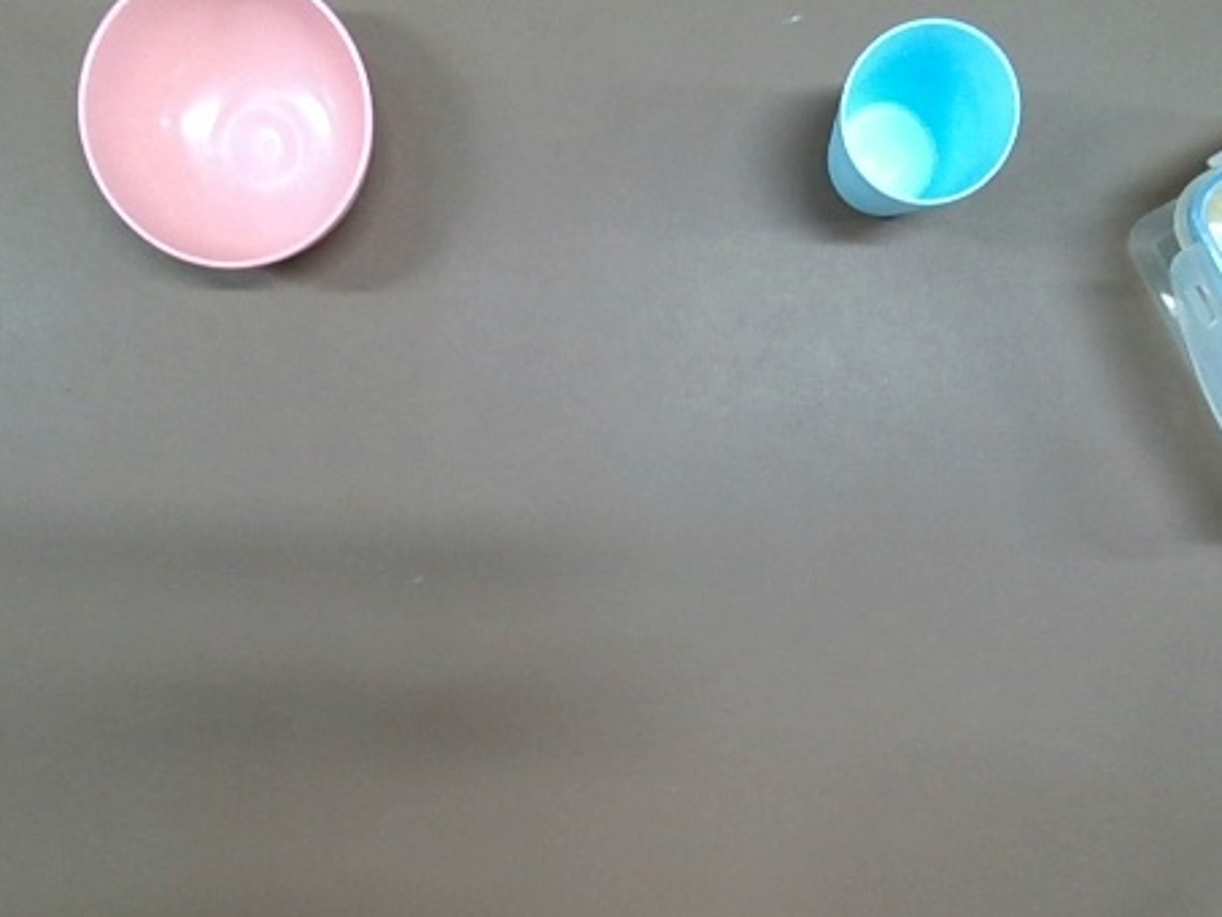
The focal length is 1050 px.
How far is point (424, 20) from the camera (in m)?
0.517
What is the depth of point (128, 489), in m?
0.551
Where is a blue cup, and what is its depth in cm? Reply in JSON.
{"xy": [926, 120], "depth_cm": 51.2}
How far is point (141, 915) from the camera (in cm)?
58.6
